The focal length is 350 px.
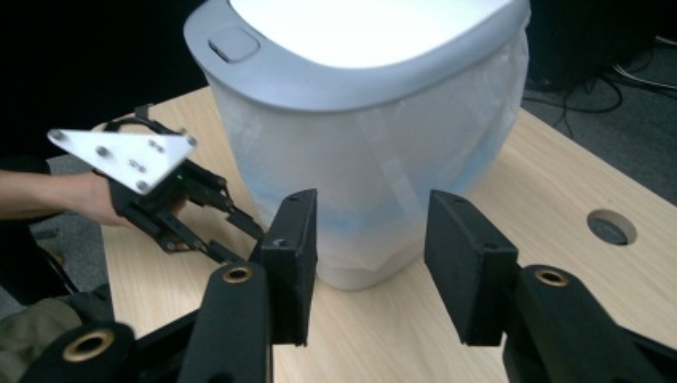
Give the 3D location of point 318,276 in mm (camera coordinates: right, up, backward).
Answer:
(-21, -92, -373)

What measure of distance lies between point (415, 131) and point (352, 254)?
116mm

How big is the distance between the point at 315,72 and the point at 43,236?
149.8 centimetres

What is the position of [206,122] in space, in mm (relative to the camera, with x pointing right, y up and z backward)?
(-208, 110, -549)

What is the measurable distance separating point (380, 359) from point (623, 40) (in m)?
2.01

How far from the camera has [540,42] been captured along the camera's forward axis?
1485 millimetres

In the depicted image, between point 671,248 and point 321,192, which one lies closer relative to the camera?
point 321,192

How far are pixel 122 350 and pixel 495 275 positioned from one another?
6.9cm

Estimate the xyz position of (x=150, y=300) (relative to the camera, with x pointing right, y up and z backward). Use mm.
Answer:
(-199, -117, -367)

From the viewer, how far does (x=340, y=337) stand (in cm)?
33.2

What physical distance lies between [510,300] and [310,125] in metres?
0.13

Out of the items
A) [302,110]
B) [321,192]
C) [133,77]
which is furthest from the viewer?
[133,77]

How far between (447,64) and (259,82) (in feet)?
0.31

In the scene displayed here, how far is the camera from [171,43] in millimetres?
1127

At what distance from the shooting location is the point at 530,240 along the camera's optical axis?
0.38 meters

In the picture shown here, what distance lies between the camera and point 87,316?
45.2 cm

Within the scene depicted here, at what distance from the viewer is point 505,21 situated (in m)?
0.18

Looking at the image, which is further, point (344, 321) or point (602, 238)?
point (602, 238)

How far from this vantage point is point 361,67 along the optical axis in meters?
0.17

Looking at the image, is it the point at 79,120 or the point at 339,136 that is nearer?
the point at 339,136

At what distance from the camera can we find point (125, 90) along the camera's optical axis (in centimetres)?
115.6

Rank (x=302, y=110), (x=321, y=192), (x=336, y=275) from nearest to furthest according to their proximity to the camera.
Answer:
(x=302, y=110), (x=321, y=192), (x=336, y=275)

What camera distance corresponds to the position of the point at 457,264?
8.2 centimetres
